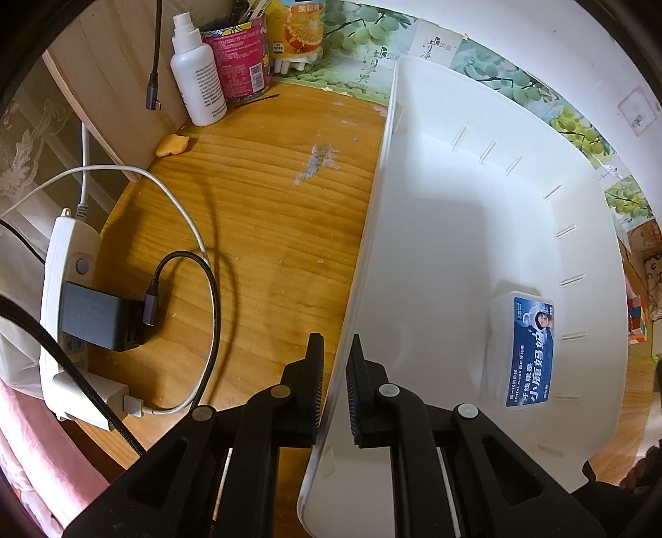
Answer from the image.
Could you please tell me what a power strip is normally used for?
It is used to supply electricity to several devices from one wall outlet.
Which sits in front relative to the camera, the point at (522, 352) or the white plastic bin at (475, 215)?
Out of the point at (522, 352) and the white plastic bin at (475, 215), closest to the camera is the point at (522, 352).
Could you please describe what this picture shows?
A two-jawed black gripper is held over a wooden table with a large white plastic bin holding a small container with a blue label, next to a power strip with cables and a few items at the back.
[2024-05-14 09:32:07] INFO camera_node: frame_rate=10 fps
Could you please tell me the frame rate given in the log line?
The frame rate in the log line is 10 fps.
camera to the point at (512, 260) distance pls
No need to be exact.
The camera depth at the point at (512, 260) is 8 in.
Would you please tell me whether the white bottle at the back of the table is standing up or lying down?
It is standing upright.
